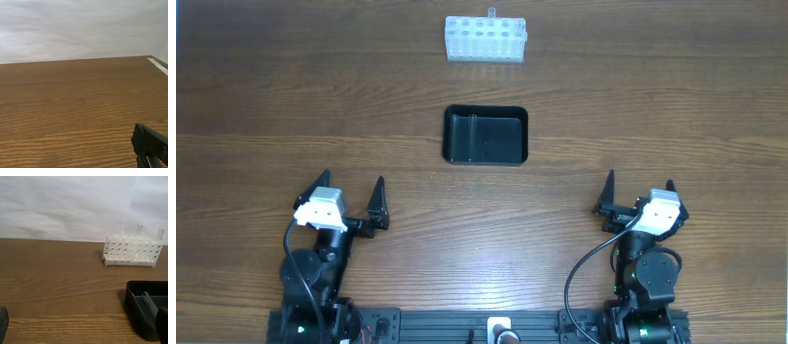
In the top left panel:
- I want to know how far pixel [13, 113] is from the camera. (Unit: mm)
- about 341 mm
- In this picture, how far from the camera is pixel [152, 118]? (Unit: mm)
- about 387 mm
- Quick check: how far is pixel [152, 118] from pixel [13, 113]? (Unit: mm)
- about 329 mm
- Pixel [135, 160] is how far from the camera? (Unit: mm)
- about 283 mm
